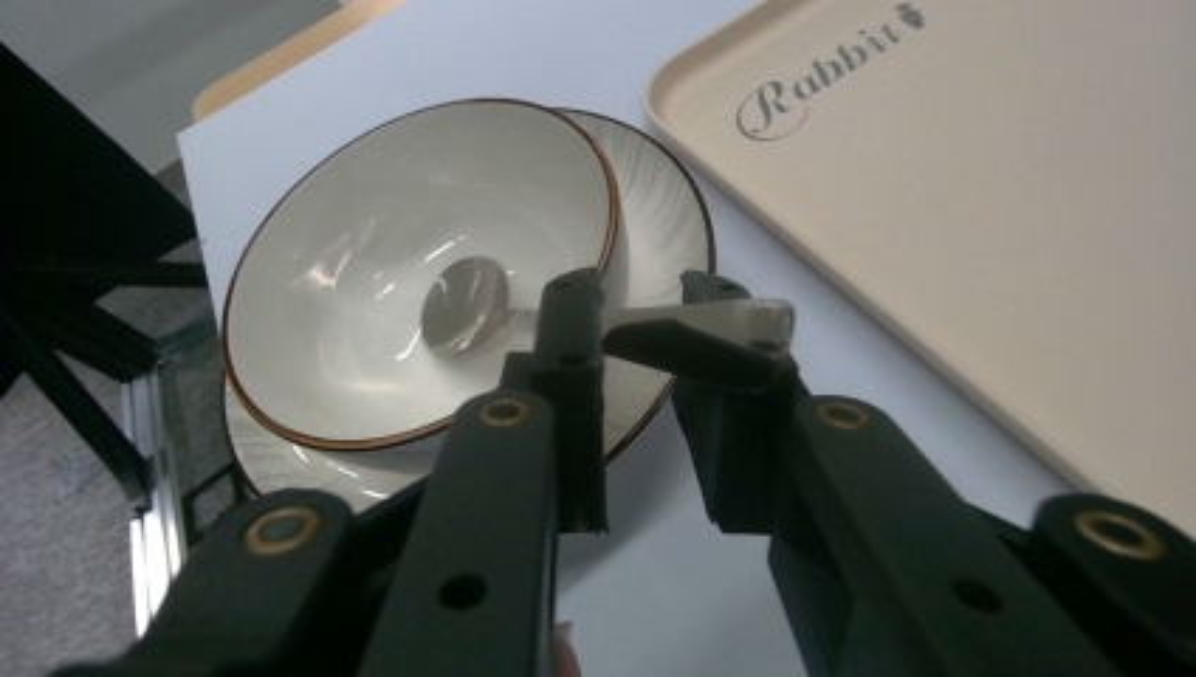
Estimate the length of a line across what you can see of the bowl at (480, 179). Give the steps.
Real span ~ 11.6 cm
Edge pixels: (255, 419), (569, 119)
Span in pixels = sqrt((569 - 255)**2 + (419 - 119)**2) = 434 px
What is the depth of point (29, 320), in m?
1.079
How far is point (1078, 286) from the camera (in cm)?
18.6
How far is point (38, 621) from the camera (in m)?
1.070
